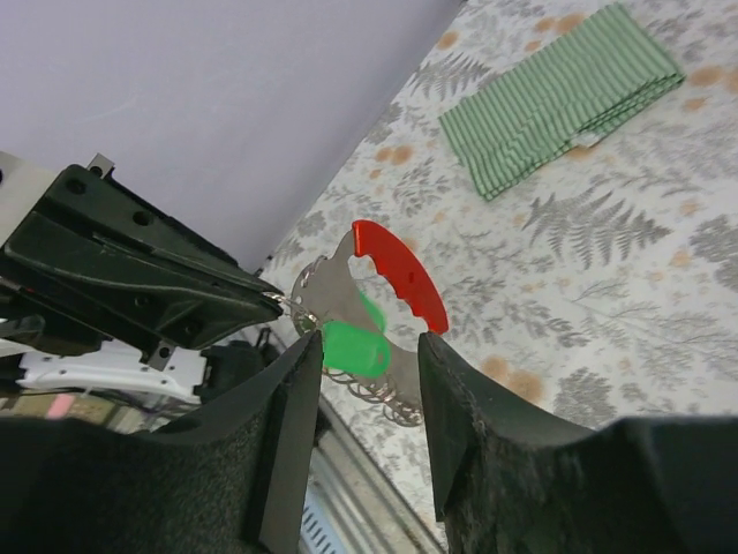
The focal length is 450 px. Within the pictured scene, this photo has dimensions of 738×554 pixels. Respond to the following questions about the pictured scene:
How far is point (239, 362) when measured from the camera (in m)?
0.562

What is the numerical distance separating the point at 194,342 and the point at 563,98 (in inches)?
21.69

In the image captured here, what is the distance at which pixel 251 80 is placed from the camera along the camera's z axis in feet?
2.375

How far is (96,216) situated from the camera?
0.211m

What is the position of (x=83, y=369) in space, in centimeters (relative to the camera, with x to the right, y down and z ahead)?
(-32.8, 9.9, 50.6)

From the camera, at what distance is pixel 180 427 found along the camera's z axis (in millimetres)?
71

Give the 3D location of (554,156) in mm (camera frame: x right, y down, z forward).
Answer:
(229, -159, 569)

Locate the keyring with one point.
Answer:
[302,298]

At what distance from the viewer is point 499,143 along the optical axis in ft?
2.021

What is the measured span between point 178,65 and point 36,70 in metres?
0.174

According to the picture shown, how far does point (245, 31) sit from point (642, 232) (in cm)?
62.1

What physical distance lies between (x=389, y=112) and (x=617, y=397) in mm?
593

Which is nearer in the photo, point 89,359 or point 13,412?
point 89,359

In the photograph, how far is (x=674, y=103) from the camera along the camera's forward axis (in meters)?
0.512

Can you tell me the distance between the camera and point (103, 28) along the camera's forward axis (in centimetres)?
58.7

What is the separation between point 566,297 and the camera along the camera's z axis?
1.622ft

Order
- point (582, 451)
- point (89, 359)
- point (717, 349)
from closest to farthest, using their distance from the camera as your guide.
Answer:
point (582, 451) → point (717, 349) → point (89, 359)

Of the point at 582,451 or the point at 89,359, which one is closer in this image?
the point at 582,451
